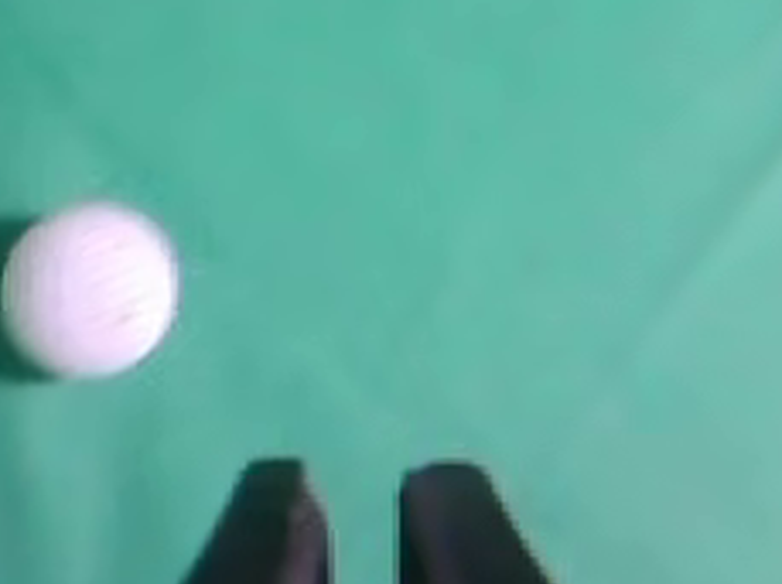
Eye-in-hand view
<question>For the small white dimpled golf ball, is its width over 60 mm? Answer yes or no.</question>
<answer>No</answer>
